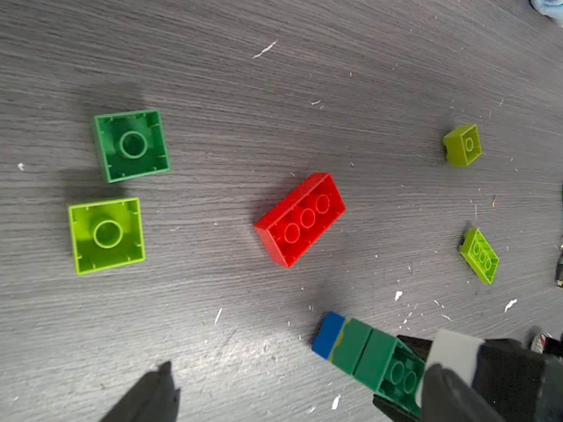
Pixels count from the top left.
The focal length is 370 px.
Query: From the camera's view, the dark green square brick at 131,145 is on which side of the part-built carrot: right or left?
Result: left
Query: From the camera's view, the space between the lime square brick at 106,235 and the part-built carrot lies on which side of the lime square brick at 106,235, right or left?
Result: right
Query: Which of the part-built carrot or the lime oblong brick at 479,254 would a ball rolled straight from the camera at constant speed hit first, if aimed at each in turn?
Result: the part-built carrot
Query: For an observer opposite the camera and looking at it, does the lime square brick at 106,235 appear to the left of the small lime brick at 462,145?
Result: no
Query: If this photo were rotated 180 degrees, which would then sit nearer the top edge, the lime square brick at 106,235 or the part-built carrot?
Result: the part-built carrot
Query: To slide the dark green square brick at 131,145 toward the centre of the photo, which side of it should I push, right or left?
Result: left
